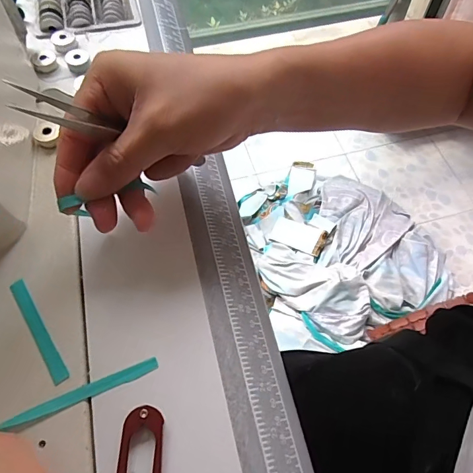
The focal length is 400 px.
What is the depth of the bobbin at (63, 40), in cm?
35.8
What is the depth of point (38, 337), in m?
0.24
